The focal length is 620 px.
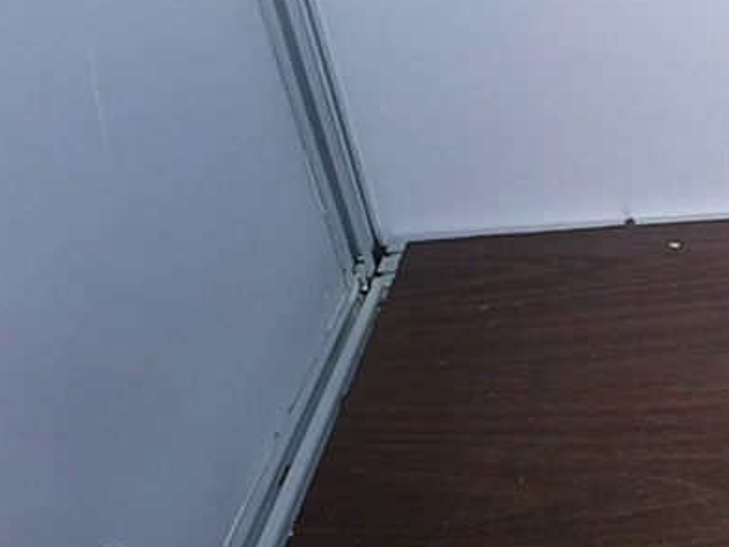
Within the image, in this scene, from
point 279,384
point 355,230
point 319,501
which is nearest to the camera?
point 319,501

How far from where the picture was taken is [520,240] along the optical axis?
46.0cm

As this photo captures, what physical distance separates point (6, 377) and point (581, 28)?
412 mm

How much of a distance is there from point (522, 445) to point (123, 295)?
20.4 centimetres

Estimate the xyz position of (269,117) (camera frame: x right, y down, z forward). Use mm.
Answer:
(-68, -110, 430)

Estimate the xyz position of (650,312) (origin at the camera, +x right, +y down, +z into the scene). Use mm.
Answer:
(173, 24, 350)

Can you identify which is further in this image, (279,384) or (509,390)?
(279,384)

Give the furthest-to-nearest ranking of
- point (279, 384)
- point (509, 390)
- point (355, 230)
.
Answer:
point (355, 230), point (279, 384), point (509, 390)

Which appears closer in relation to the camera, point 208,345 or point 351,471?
point 351,471

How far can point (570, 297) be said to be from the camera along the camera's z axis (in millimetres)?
384

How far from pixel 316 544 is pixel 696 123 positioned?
39.0 centimetres

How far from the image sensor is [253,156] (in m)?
0.404

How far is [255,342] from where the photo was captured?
14.94 inches

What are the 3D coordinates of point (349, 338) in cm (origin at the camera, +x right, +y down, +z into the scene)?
(-1.0, 4.4, 42.0)

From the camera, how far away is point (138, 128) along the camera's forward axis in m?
0.294

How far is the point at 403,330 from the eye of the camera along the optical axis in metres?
0.402

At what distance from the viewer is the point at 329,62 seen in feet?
1.550

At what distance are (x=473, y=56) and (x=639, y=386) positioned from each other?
26.9 cm

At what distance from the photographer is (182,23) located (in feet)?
1.090

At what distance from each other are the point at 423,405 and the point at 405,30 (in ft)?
0.911

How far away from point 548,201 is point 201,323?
295 millimetres

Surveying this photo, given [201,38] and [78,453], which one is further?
[201,38]

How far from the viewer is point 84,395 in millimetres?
242
